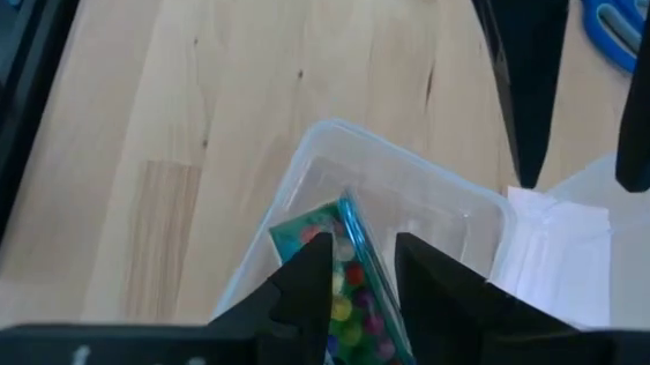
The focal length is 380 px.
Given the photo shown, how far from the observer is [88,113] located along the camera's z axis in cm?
22.2

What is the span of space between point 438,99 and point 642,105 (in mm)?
156

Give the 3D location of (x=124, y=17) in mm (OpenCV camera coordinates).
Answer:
(-128, -105, 241)

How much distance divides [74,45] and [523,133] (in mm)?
255

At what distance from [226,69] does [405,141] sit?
12.4 cm

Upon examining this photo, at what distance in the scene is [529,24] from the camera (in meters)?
0.09

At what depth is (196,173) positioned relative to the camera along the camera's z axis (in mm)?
221

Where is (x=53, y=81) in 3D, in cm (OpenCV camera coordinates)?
(-16.2, -6.0, 22.4)

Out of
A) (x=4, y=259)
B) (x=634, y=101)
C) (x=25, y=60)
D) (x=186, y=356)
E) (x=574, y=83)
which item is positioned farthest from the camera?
(x=574, y=83)

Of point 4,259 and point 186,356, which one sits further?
point 4,259

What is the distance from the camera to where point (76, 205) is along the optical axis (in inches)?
8.16

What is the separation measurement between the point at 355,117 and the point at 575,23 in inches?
7.88

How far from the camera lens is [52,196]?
0.21 m

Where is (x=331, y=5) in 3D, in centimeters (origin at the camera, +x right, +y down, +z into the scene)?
(0.5, -12.4, 26.6)

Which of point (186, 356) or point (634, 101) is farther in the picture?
point (634, 101)

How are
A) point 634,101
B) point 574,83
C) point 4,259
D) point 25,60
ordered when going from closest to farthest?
point 634,101 < point 4,259 < point 25,60 < point 574,83

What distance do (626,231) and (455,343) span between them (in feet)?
0.86

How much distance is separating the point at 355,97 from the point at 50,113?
0.602ft

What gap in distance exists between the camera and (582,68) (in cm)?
28.4

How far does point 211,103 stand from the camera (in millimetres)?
234

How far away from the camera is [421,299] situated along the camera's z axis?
0.274 feet

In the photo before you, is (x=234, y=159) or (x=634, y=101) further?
(x=234, y=159)

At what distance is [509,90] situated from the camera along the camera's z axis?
100 millimetres
